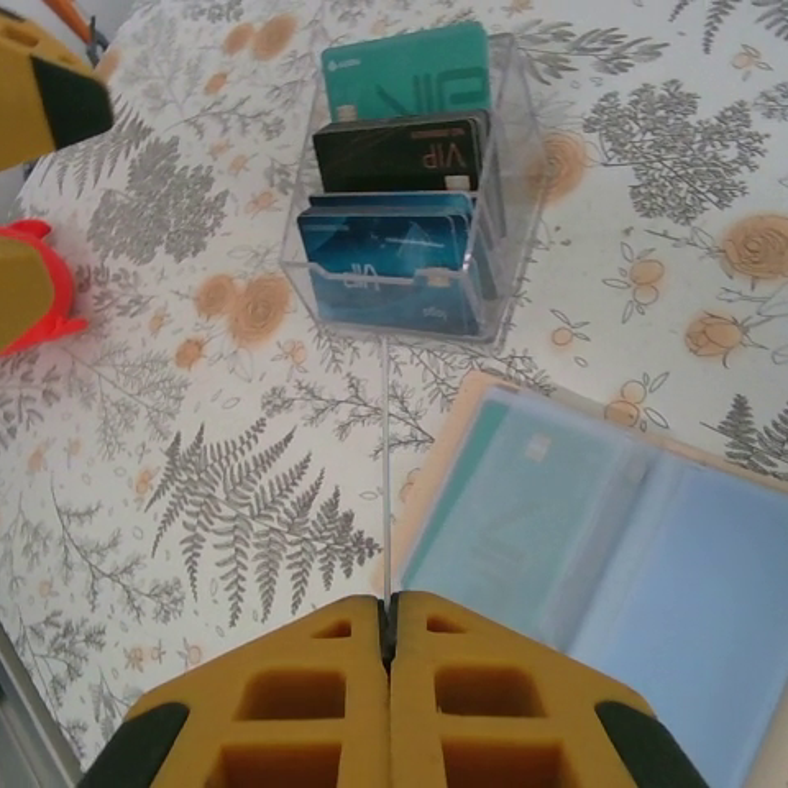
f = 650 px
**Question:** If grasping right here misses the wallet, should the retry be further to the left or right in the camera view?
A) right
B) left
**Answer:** A) right

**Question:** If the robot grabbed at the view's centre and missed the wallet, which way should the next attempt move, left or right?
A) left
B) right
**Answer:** B) right

